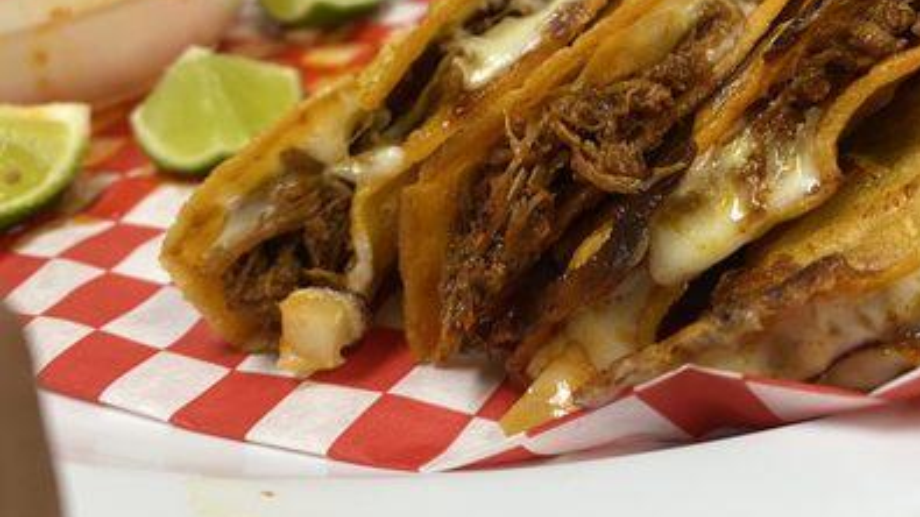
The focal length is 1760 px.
Does a 6 cm opening suffice to grasp the green lime slice at pixel 210,108 across its width?
=> Yep.
Who's farther from the camera here, the shredded beef filling at pixel 571,168 or the green lime slice at pixel 210,108?
=> The green lime slice.
Distance of the green lime slice at pixel 210,108 relative to the shredded beef filling at pixel 571,168?
=> 16.1 cm.
Longest visible extent of the green lime slice at pixel 210,108?
=> 4.3 cm.
Looking at this photo, what's the depth of the crispy taco shell at pixel 786,119?
=> 29.8 cm.
